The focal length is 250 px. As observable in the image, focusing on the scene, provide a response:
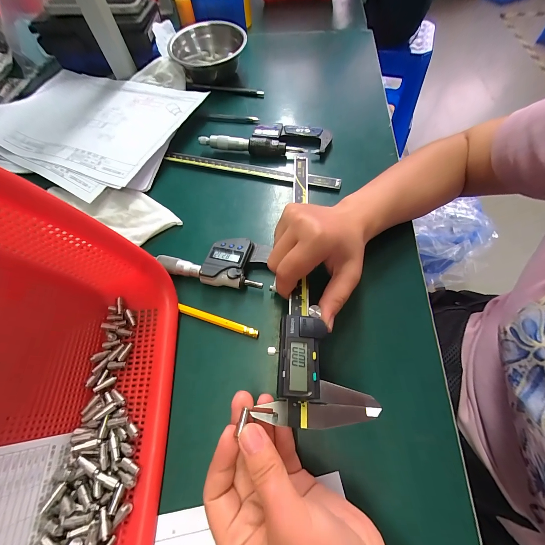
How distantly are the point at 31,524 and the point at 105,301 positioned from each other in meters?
0.165

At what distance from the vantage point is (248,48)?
46.4 centimetres

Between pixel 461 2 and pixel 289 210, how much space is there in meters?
2.479

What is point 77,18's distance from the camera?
0.363 m

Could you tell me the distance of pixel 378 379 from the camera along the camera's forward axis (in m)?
0.223

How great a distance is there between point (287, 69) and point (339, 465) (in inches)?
26.12

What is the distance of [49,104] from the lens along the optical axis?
41.2 cm

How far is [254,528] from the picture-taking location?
0.148 metres

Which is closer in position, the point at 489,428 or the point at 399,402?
the point at 399,402

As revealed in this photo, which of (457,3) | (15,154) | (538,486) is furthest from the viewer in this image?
(457,3)

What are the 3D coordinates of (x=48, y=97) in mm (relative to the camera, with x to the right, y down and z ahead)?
(-368, -288, 417)

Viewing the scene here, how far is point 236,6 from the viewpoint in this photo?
1.442 ft

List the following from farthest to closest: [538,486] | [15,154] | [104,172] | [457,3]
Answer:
[457,3] → [15,154] → [104,172] → [538,486]

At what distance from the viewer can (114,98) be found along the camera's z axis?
1.350 ft

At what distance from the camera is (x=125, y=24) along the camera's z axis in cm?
38.2

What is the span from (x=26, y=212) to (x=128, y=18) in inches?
15.92

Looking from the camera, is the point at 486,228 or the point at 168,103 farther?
the point at 486,228

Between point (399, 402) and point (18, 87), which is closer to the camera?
point (399, 402)

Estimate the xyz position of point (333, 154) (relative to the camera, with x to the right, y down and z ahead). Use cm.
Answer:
(8.4, -16.2, 35.1)

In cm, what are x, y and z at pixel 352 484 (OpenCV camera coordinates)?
(6.1, 16.1, 19.3)

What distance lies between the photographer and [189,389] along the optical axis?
234 millimetres

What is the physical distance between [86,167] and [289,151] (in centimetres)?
27.2
